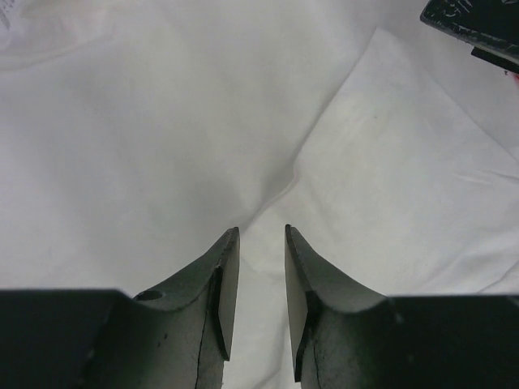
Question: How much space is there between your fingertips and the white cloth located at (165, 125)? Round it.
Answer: 9 centimeters

